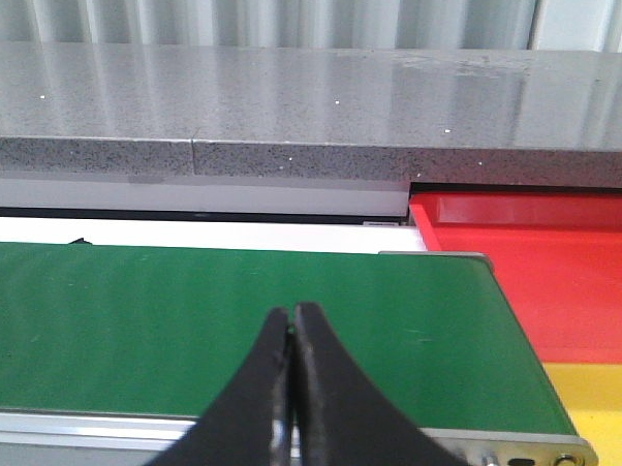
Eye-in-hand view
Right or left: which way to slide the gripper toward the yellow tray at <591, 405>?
Easy: right.
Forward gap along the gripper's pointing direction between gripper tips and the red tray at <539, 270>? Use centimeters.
32.4 cm.
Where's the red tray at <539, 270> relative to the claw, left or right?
Easy: right.
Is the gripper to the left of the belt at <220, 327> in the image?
no
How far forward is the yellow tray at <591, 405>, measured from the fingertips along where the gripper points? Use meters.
Approx. 0.160 m.
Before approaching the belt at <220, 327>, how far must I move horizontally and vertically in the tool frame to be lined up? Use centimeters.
To center the belt at <220, 327> on the tool axis, the gripper moves 4.3 cm to the left and 9.5 cm down.
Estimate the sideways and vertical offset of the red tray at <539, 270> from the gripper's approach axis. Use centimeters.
The sideways and vertical offset from the gripper's axis to the red tray at <539, 270> is 22.5 cm to the right and 14.9 cm down.
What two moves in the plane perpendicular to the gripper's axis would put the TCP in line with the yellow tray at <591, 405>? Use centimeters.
Shift 18.6 cm to the right and 15.9 cm down.
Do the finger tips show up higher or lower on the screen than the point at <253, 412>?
In the picture, the finger tips appear higher than the point at <253, 412>.
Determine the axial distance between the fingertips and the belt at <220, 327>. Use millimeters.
149 mm in the pointing direction.
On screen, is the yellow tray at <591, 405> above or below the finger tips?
In the image, the yellow tray at <591, 405> is below the finger tips.
